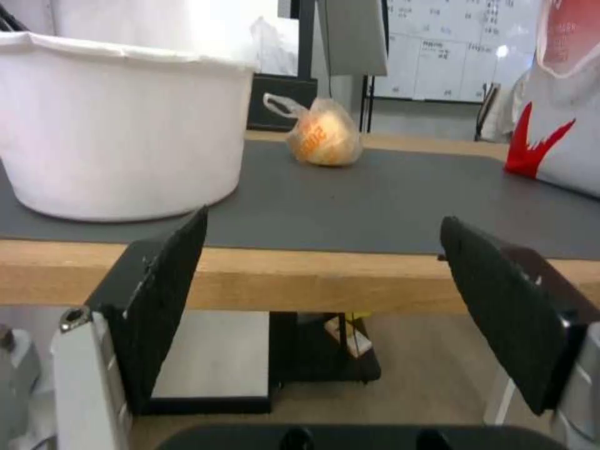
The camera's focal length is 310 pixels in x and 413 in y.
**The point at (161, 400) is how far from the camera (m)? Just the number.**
1.029

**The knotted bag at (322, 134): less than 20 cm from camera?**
no

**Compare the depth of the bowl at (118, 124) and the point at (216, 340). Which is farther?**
point at (216, 340)

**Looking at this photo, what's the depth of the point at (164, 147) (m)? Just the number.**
0.222

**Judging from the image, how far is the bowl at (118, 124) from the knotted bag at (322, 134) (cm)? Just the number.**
26.0

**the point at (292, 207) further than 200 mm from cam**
yes

